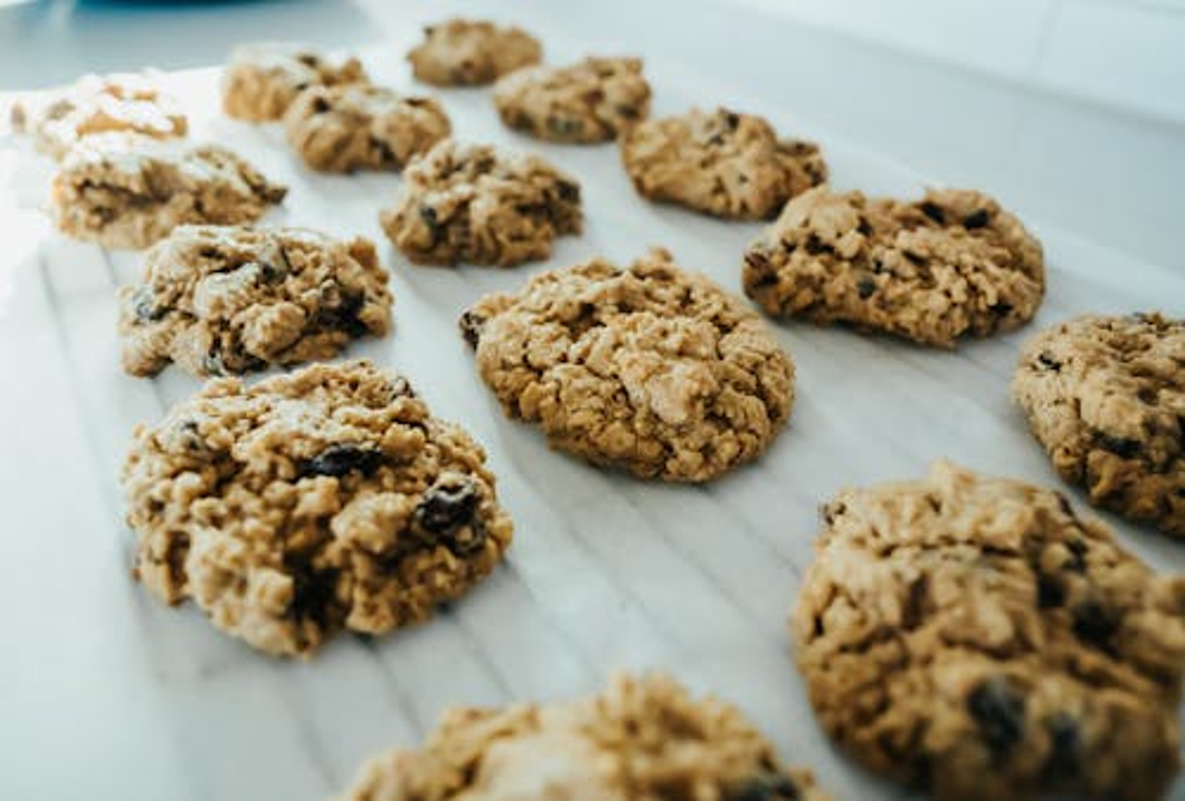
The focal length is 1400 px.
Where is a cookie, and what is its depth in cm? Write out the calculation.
Location: (309, 508)
Edges: (129, 503), (508, 517)
Apparent size = √((508 - 129)² + (517 - 503)²) = 379 px
True size ≈ 6.6 cm
Depth = focal length · true size / apparent size = 1400 · 6.6 / 379 = 24.4 cm
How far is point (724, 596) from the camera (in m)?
0.248
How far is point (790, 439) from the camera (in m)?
0.284
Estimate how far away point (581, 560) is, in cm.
25.4
